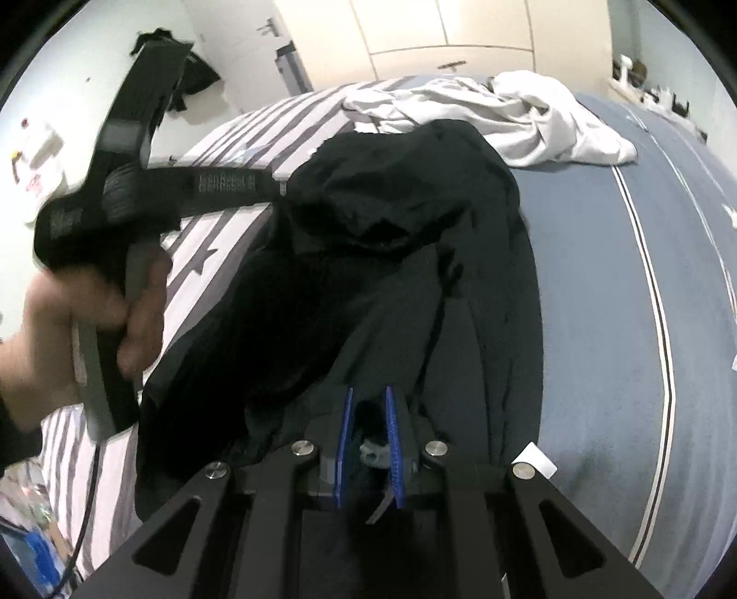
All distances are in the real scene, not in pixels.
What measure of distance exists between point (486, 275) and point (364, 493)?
0.502ft

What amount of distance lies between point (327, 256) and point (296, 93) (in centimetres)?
193.2

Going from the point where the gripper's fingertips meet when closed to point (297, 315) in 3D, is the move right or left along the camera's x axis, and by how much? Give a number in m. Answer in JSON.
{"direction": "left", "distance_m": 0.050}

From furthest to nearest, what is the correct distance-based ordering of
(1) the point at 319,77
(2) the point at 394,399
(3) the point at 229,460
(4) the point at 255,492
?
(1) the point at 319,77
(3) the point at 229,460
(2) the point at 394,399
(4) the point at 255,492

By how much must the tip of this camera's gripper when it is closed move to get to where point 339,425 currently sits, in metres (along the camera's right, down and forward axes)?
(-0.011, -0.001, -0.039)

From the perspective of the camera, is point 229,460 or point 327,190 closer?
point 229,460

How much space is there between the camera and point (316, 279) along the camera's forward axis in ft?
0.664

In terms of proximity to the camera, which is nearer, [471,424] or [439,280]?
[471,424]

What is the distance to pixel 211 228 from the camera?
37.5 centimetres

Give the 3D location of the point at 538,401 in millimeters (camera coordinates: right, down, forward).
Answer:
(96, 48, 138)

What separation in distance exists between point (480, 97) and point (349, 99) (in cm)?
21.8

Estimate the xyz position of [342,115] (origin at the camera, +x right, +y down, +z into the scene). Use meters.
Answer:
(-0.058, -0.430, 0.493)

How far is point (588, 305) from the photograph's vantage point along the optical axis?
0.560 ft

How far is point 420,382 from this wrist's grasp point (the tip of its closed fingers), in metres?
0.032

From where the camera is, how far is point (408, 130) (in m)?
0.334

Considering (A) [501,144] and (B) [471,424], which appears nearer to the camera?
(B) [471,424]

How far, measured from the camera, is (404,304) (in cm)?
17.0

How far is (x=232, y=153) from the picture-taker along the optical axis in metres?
0.581

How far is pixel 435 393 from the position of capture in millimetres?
143

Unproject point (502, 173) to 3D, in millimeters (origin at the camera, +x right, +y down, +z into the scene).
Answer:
(116, -127, 208)

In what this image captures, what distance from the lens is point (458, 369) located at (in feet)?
0.478

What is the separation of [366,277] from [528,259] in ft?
0.406

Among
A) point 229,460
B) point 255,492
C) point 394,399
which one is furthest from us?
point 229,460

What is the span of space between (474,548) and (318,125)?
0.656 metres

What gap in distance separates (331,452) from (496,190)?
23.0 centimetres

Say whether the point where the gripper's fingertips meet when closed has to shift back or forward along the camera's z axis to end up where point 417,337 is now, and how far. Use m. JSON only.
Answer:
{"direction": "forward", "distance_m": 0.026}

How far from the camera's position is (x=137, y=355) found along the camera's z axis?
0.099 m
